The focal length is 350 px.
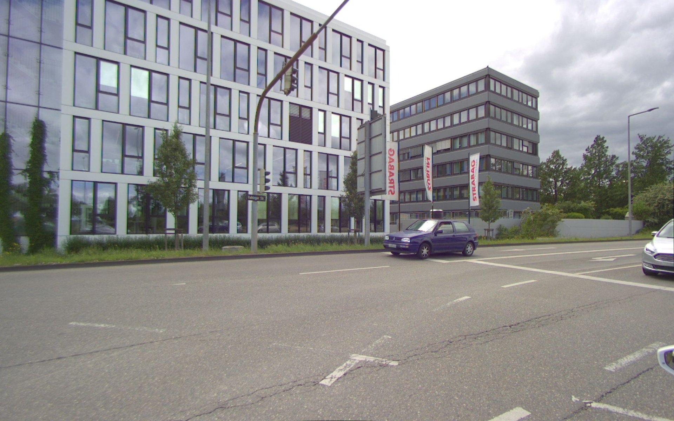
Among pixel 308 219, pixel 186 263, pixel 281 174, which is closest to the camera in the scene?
pixel 186 263

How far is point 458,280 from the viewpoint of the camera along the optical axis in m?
7.80

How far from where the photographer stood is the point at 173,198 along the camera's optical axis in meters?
17.8

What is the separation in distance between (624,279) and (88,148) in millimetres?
24721

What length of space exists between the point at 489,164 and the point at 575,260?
117 feet

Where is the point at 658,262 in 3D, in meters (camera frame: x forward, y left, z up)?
(8.97, -8.26, -1.25)

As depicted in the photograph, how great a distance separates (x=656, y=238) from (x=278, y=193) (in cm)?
2229

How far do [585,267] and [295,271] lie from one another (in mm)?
8411

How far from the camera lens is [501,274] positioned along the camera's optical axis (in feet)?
29.0

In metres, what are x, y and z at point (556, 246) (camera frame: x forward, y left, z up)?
(17.36, -10.91, -1.60)

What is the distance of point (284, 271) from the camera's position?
28.6 feet

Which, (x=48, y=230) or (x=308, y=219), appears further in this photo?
(x=308, y=219)

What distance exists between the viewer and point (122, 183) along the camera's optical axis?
20.8 m

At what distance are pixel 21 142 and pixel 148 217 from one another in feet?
27.6

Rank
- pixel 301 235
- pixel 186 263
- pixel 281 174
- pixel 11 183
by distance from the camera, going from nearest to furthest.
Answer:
pixel 186 263
pixel 11 183
pixel 301 235
pixel 281 174

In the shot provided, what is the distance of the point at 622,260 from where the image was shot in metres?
12.0

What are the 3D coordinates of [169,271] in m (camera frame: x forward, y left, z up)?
(8.44, 4.15, -1.36)

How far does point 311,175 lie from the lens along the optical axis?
93.5 feet

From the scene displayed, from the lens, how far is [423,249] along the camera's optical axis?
12417mm

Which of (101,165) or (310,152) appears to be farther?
(310,152)

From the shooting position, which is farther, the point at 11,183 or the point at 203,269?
the point at 11,183

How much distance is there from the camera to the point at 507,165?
157ft

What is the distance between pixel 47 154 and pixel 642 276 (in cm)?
3045
